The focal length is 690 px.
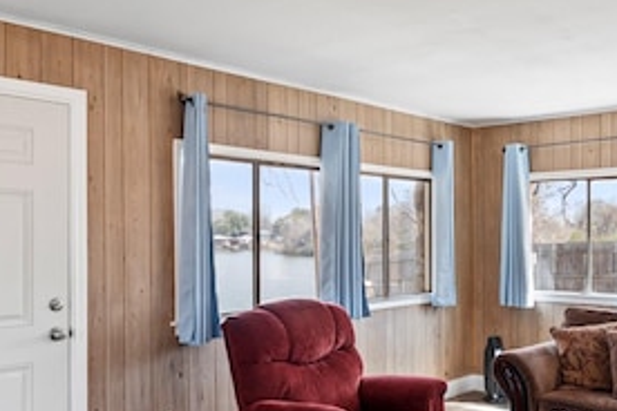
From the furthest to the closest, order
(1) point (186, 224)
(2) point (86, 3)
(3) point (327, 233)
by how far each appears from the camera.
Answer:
(3) point (327, 233) → (1) point (186, 224) → (2) point (86, 3)

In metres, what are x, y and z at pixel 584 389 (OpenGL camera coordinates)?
(1.69, -1.13, -3.94)

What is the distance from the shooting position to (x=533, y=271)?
19.6 ft

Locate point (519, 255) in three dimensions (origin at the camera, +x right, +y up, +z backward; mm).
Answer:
(1871, -443, -5853)

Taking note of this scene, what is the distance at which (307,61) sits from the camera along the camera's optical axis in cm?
439

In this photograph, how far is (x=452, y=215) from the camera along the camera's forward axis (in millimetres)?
6014

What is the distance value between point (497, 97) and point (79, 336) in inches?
131

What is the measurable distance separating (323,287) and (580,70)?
2297 millimetres

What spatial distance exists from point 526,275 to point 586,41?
2.65 metres

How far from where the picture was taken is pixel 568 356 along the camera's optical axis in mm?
4082

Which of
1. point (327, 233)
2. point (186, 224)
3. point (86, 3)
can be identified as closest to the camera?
point (86, 3)

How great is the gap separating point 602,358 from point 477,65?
200 centimetres

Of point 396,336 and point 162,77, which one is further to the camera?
point 396,336

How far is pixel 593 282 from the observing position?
5599 millimetres

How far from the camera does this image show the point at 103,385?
13.0ft

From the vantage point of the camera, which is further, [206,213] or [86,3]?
[206,213]

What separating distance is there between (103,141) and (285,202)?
4.29ft

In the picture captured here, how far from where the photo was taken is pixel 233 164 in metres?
4.61

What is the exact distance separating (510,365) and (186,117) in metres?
2.43

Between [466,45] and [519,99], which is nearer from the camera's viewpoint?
[466,45]

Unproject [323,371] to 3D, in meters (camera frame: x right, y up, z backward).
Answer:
(0.10, -0.94, -3.87)

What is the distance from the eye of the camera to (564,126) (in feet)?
19.0

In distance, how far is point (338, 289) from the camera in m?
4.93
